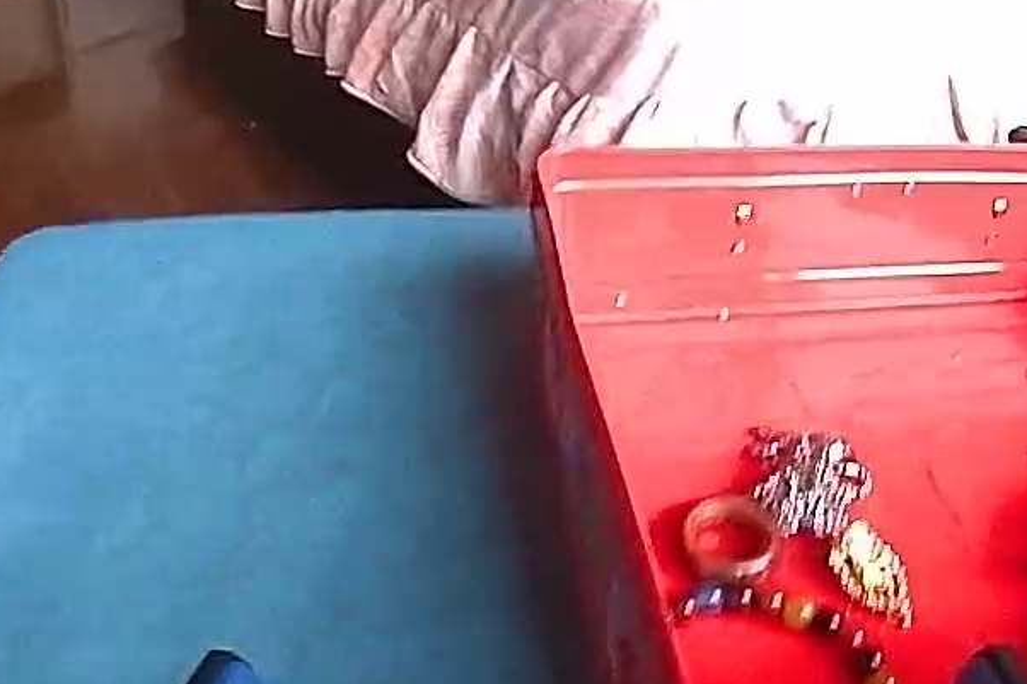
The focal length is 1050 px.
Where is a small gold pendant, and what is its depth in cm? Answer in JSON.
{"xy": [867, 567], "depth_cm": 27.6}
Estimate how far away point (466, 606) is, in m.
0.266
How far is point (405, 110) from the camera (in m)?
1.166
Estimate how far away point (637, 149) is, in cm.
32.5
